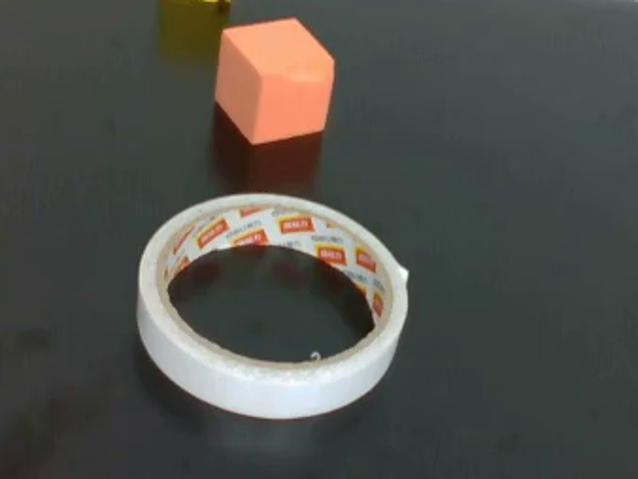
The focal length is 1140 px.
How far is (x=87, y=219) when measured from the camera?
44.9cm

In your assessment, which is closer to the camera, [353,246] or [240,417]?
[240,417]

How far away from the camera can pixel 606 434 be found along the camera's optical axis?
416mm

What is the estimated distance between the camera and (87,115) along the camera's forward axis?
0.497 m

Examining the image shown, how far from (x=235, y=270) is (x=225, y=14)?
18.7 cm

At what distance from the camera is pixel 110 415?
38.1cm

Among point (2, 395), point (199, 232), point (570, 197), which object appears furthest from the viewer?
point (570, 197)

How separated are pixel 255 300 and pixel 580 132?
0.710 ft

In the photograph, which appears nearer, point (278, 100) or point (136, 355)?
point (136, 355)

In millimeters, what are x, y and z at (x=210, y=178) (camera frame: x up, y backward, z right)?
(26, -482, -45)

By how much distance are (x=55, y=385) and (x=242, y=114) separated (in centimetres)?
16.7

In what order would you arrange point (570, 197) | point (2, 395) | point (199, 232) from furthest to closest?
point (570, 197) → point (199, 232) → point (2, 395)

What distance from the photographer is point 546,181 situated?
1.728 ft

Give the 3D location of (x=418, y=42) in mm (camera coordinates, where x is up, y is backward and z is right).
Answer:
(104, -598, 52)

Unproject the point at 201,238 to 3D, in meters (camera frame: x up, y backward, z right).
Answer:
(0.000, -0.438, -0.045)

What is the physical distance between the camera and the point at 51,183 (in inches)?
18.10

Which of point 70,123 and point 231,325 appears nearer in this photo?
point 231,325

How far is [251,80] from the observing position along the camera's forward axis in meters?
0.491

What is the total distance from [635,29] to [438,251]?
10.16 inches

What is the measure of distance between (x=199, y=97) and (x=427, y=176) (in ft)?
0.359

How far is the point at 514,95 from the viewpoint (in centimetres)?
57.8

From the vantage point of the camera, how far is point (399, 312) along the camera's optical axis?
416 millimetres

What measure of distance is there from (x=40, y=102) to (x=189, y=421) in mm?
180
